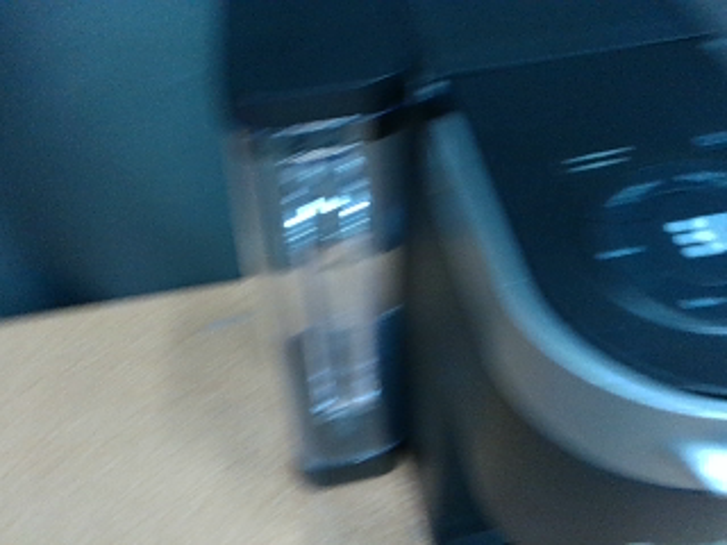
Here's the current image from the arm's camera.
Guess how far the keurig machine located at (x=569, y=250) is from the lens. Give it in centimeters. Use a full sentence.
Answer: From where the picture was taken, the keurig machine located at (x=569, y=250) is about 19.7 cm away.
Point to a light wooden desk, then give the depth in centimeters.
Answer: (x=137, y=432), 52.3 cm
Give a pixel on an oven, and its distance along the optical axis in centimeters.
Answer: I can't tell, because I don't see any oven.
Which is further into the scene, point (x=94, y=441) or point (x=530, y=271)? Use a full sentence.
Answer: Of point (x=94, y=441) and point (x=530, y=271), the more remote from the camera is point (x=94, y=441).
